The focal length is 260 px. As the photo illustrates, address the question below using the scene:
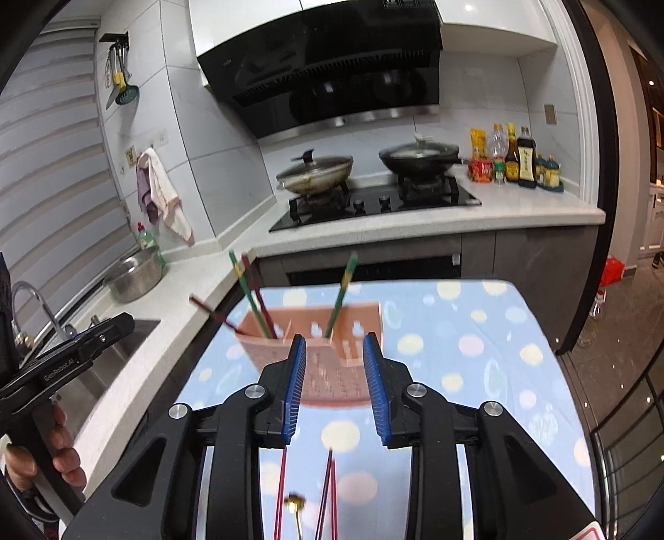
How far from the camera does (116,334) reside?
14.7 centimetres

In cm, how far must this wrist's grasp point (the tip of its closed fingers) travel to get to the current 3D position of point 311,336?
24.0

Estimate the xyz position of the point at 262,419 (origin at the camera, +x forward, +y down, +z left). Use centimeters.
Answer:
(6.8, 4.3, 2.2)

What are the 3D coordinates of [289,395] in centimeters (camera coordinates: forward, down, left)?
(7.9, 3.9, 1.5)

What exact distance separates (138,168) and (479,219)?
3.915 feet

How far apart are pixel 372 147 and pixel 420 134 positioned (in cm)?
24.5

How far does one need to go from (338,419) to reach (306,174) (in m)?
0.799

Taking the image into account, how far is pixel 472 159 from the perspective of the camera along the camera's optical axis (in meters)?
0.940

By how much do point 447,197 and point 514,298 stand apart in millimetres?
504

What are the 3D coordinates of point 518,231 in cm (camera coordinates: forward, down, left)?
(65.7, -15.0, -58.8)

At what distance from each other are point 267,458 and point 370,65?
1.194 m

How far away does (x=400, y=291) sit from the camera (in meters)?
0.534

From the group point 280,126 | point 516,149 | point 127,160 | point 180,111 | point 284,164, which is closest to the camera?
point 180,111

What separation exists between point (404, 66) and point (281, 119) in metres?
0.605

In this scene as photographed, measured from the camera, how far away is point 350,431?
0.311 meters

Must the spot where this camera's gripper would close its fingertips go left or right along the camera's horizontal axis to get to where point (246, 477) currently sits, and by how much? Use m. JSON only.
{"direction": "left", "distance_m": 0.021}

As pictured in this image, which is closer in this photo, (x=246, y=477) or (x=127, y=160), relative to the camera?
(x=246, y=477)

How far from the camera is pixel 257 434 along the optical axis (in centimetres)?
6.3

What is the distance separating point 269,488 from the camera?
0.815 ft

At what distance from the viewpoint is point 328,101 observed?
0.927 metres

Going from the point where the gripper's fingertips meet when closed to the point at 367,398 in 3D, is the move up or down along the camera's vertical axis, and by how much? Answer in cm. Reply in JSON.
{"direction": "down", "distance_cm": 13.2}

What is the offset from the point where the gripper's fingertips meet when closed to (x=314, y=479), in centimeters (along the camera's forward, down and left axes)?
(12.7, 21.9, 2.5)

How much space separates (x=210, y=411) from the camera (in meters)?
0.071

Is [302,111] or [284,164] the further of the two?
[284,164]

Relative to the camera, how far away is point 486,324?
1.349ft

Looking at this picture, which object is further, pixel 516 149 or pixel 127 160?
pixel 516 149

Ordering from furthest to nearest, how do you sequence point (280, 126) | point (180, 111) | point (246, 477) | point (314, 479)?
1. point (280, 126)
2. point (180, 111)
3. point (314, 479)
4. point (246, 477)
